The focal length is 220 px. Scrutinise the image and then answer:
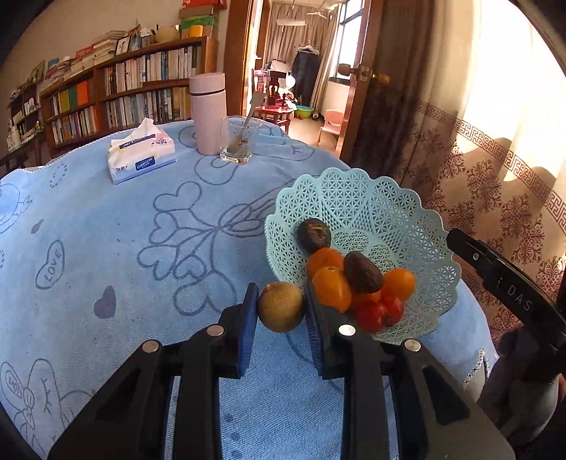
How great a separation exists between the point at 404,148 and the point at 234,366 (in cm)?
93.0

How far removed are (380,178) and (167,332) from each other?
0.30 m

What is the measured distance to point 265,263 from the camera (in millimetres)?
227

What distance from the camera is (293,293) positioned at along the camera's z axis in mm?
106

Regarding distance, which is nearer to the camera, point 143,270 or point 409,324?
point 409,324

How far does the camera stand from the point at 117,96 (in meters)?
0.89

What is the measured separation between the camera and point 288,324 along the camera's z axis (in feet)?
0.34

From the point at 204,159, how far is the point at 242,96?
3.678 ft

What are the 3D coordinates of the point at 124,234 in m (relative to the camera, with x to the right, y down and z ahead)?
(-0.194, 0.001, 0.220)

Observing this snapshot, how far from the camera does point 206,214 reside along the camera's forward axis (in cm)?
26.6

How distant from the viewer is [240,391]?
0.437 feet

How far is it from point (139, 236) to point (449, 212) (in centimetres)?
82.9

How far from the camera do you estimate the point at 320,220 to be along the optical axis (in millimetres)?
239

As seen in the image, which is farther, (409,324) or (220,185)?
(220,185)

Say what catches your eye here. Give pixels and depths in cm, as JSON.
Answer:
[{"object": "pink thermos", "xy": [208, 113], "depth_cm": 32.5}, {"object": "tissue pack", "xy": [140, 156], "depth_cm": 29.3}, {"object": "blue tablecloth", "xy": [124, 248], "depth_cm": 20.8}, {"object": "spoon", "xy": [237, 142], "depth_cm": 35.2}, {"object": "mint lattice basket", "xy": [361, 198], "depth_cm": 27.3}, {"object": "round yellow-brown fruit", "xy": [281, 307], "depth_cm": 10.1}]

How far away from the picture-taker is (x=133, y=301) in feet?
0.55

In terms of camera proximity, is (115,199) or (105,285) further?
(115,199)

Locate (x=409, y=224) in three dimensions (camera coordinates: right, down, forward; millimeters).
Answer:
(166, -12, 246)
